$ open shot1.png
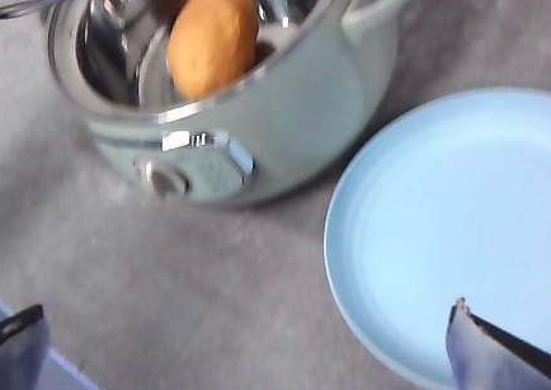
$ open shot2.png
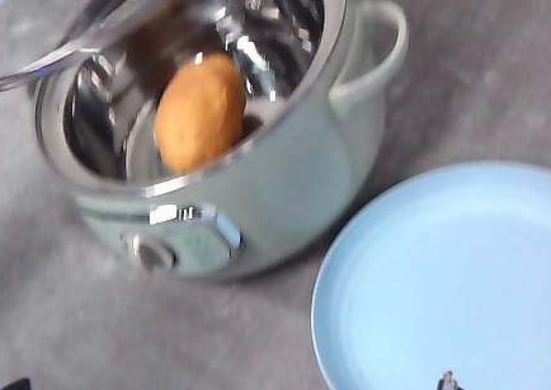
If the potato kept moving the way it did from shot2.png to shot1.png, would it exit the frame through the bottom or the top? The top.
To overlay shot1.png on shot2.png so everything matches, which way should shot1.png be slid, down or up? Down.
